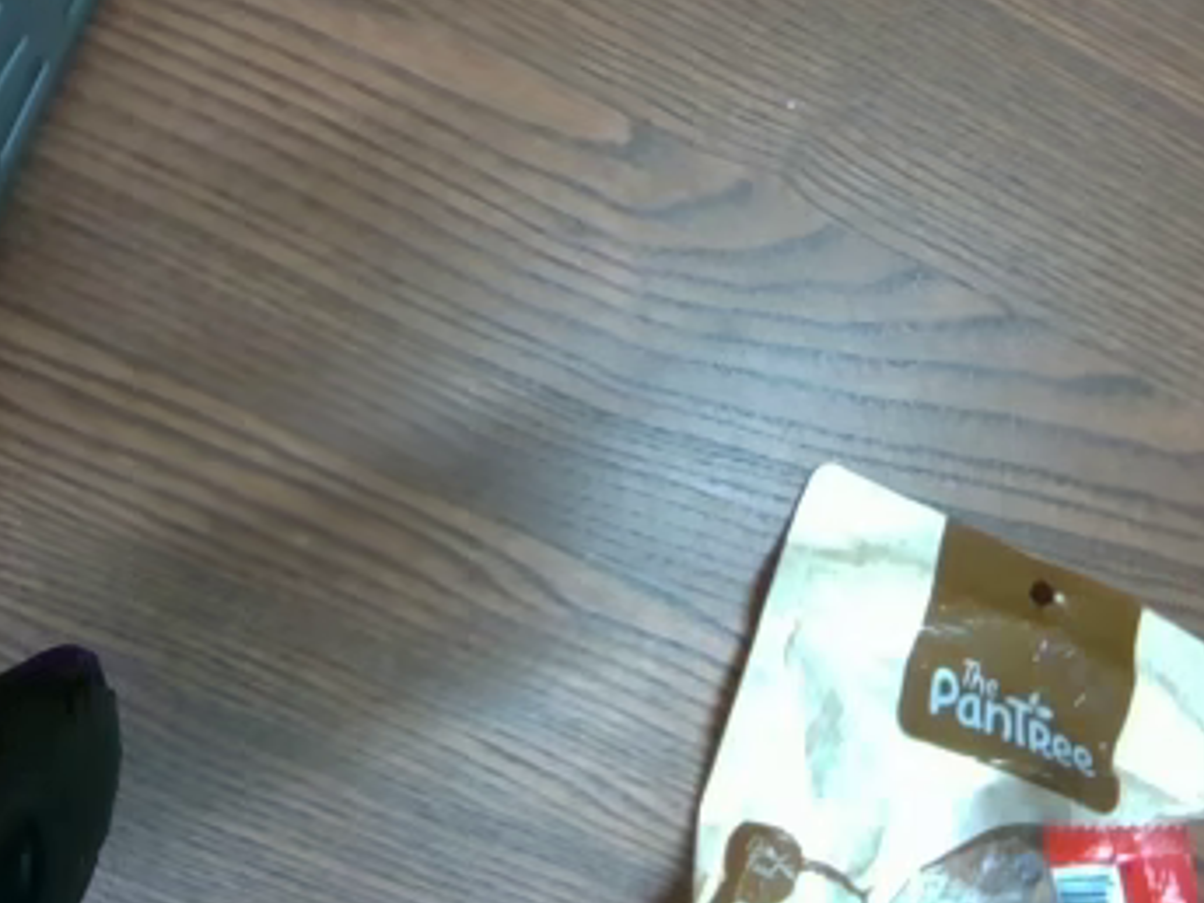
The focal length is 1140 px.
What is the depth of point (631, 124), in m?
0.337
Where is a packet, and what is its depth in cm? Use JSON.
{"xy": [978, 698], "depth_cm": 31.8}
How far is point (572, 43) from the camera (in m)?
0.336
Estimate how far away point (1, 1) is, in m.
0.242
